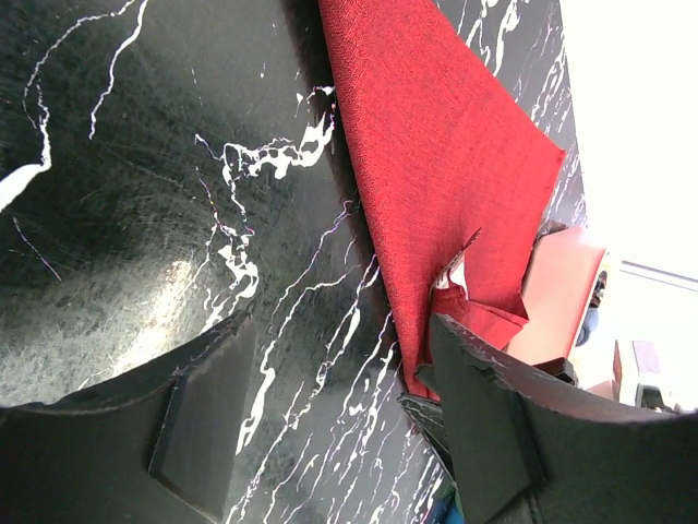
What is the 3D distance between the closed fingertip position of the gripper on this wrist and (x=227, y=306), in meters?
0.069

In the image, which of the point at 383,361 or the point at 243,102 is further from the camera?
the point at 383,361

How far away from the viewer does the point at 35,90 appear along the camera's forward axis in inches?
4.56

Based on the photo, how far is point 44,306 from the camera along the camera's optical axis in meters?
0.134

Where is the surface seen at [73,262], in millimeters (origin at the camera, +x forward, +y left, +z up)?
(136, 90, 1)

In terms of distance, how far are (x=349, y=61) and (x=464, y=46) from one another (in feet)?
0.420

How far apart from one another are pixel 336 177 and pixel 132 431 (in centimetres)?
17.8

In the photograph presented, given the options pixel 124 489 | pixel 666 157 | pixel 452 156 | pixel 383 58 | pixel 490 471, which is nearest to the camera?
pixel 124 489

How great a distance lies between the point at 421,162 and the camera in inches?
10.80

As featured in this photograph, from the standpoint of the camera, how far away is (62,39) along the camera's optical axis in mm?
117

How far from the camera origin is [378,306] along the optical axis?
0.297 meters

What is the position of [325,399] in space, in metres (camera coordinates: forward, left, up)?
(0.281, 0.017, -0.088)

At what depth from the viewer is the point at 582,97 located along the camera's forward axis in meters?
0.501

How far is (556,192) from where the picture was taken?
573mm

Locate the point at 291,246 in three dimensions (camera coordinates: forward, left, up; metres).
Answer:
(0.212, 0.029, 0.010)

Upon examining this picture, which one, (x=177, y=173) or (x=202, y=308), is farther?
(x=202, y=308)

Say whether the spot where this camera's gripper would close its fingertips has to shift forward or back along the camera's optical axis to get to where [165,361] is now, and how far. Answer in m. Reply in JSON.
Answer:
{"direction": "back", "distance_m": 0.056}

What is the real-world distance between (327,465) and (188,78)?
10.66 inches

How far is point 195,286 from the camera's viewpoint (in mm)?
176

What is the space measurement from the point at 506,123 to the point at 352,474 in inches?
12.77

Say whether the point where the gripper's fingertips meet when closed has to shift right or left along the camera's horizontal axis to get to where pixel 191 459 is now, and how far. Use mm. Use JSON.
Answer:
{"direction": "left", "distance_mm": 30}

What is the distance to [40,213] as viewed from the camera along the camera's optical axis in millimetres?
125

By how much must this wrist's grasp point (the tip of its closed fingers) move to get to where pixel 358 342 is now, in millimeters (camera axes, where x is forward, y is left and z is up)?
(142, -7, -33)

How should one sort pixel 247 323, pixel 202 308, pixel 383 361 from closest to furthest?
1. pixel 247 323
2. pixel 202 308
3. pixel 383 361

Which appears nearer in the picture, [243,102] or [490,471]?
[490,471]

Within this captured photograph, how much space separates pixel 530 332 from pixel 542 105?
299mm

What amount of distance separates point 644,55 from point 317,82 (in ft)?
1.265
